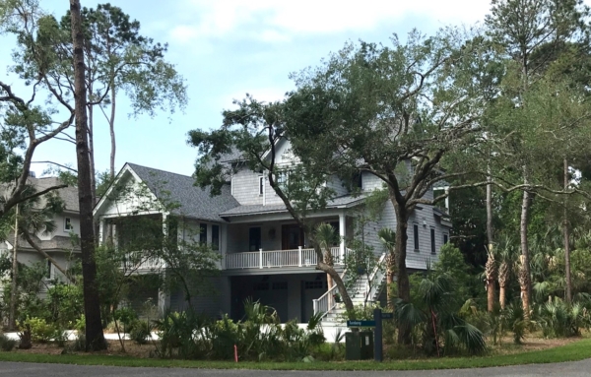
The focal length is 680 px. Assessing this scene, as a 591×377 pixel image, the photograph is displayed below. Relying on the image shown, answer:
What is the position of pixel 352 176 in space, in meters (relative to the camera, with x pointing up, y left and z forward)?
(0.35, -1.70, 20.45)

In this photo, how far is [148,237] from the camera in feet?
65.7

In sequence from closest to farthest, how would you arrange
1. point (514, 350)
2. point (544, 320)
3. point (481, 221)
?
point (514, 350)
point (544, 320)
point (481, 221)

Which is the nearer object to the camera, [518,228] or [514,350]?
[514,350]

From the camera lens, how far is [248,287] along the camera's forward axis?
36.2 meters

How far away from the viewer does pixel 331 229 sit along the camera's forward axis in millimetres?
27109

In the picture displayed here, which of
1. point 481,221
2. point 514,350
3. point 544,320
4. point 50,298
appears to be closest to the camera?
point 514,350

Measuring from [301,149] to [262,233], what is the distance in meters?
17.0

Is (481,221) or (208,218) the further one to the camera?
(481,221)

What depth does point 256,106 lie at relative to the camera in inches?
766

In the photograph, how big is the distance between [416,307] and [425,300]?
11.6 inches

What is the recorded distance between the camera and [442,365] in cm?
1521

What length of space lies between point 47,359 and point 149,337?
530 centimetres

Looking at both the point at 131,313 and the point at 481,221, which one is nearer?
the point at 131,313

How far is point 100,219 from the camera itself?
33.4 meters

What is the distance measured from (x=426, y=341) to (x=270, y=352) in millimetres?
4088

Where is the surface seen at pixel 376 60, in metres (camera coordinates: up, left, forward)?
(3.54, -2.25, 18.89)

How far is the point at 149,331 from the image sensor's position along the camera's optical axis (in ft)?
71.3

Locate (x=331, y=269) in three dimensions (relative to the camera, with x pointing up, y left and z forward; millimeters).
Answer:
(-2547, -1134, 21547)

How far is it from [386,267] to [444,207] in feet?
51.5

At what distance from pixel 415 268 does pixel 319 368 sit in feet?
64.8

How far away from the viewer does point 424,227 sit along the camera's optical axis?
36.8 m

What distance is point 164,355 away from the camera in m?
18.5
